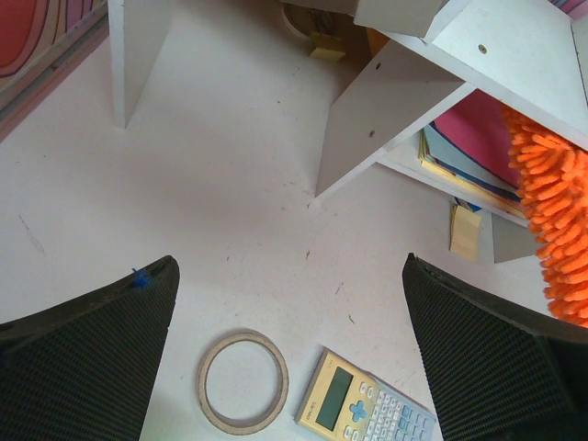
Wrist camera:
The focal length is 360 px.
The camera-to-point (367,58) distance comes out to 59.0 centimeters.
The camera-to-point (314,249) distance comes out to 43.9 centimeters.
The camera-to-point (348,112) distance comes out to 44.9 centimeters.
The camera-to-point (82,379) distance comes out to 8.1 centimeters.
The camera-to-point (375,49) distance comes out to 54.5 centimeters.
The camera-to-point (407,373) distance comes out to 43.7 centimeters.
